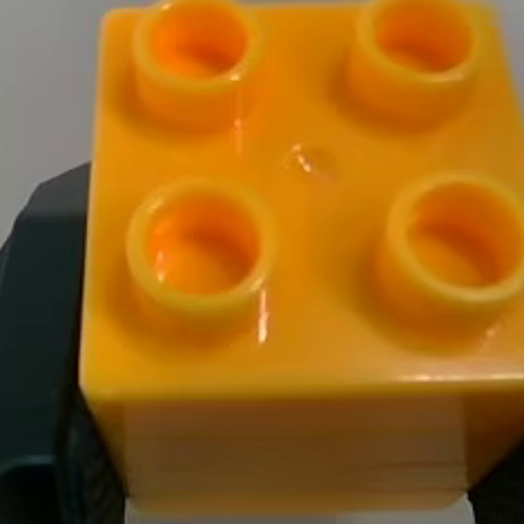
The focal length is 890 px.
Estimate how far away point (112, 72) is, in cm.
7.6
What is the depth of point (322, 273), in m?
0.066
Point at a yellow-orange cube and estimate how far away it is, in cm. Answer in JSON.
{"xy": [331, 324], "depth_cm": 6.4}
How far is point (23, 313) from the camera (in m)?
0.067
